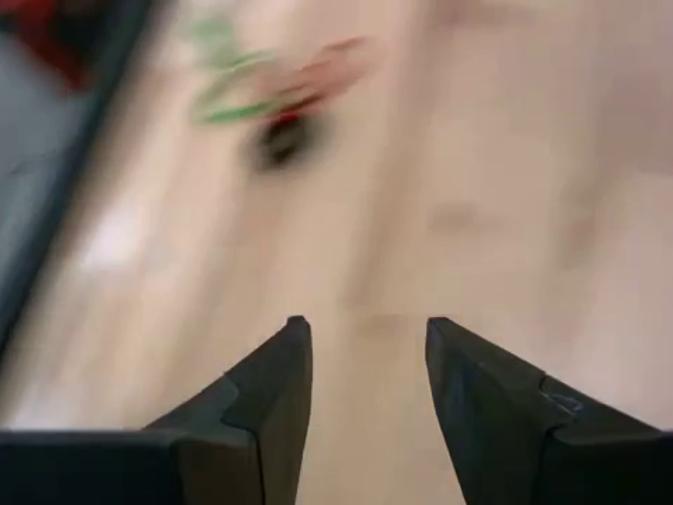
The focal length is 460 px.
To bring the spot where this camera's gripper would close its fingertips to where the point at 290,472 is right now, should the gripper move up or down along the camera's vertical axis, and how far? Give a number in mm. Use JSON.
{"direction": "down", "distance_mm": 19}

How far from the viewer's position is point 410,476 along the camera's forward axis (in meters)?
0.23

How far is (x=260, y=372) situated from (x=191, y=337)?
231 millimetres

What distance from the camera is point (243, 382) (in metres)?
0.07

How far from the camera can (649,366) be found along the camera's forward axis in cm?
22.2

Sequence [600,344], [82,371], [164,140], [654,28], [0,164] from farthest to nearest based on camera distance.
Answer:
[0,164] → [164,140] → [82,371] → [654,28] → [600,344]

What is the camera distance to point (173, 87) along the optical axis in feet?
1.17

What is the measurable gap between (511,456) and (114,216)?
33.4cm

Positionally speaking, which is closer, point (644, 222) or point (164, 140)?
point (644, 222)

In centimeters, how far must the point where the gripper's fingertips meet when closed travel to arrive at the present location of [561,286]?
17.4

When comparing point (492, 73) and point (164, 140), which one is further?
point (164, 140)

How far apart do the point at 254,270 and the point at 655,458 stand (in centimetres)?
26.4

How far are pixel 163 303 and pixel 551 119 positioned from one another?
27.1cm

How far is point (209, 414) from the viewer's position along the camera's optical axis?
62 mm

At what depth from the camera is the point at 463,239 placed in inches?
10.38

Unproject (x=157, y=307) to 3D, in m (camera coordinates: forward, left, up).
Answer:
(0.303, 0.120, -0.037)

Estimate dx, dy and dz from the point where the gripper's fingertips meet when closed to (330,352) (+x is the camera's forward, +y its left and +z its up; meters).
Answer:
(0.155, 0.012, -0.038)

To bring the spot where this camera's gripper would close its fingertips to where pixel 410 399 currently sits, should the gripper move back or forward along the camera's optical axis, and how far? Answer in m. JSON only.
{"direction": "forward", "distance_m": 0.136}

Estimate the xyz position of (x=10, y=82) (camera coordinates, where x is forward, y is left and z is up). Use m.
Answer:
(1.716, 1.256, 0.656)

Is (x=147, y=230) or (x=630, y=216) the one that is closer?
(x=630, y=216)

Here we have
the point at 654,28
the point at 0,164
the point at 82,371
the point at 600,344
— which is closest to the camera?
the point at 600,344

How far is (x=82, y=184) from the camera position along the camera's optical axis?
34.5cm

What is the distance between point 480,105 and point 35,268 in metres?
0.33

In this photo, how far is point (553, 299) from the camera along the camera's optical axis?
0.794 ft

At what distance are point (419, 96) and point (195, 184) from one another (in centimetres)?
16.6

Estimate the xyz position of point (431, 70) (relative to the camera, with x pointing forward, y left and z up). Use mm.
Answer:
(301, -62, 120)

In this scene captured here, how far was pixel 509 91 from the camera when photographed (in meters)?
0.28
